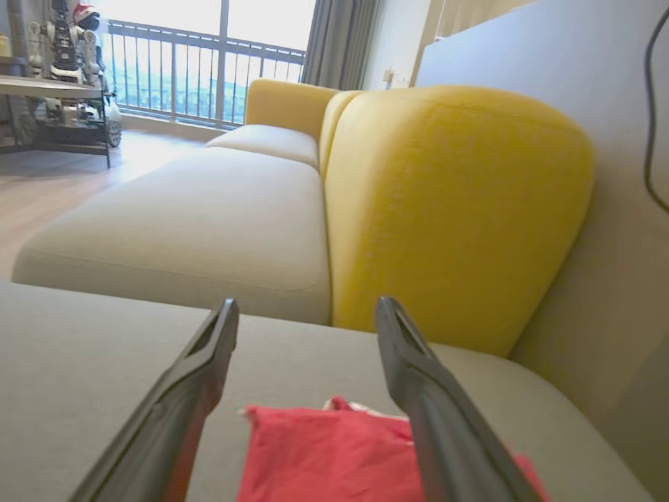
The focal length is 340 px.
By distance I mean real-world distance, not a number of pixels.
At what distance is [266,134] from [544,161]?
1.877 metres

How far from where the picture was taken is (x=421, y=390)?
79mm

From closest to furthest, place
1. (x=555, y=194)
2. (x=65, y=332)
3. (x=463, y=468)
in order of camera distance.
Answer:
(x=463, y=468) → (x=65, y=332) → (x=555, y=194)

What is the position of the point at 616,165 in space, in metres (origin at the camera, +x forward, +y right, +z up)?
(0.498, 0.379, 0.114)

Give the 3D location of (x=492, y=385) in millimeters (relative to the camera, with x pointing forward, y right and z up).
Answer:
(418, 189, -162)

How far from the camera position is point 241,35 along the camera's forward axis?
3.518 m

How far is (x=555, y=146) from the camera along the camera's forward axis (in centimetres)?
47.4

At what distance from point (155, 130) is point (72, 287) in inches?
144.61

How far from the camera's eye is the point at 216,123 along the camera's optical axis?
12.431 ft

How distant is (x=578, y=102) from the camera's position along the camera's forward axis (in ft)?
1.947

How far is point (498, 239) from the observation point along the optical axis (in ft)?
1.666

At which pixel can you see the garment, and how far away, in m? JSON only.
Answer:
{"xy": [329, 453], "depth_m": 0.191}

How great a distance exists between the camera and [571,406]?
16.63 inches

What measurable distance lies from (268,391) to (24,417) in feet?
0.620

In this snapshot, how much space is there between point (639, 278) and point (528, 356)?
21.1 centimetres

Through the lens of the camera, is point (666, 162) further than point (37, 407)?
Yes

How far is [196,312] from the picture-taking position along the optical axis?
41.2 centimetres

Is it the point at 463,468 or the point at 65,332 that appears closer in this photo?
the point at 463,468
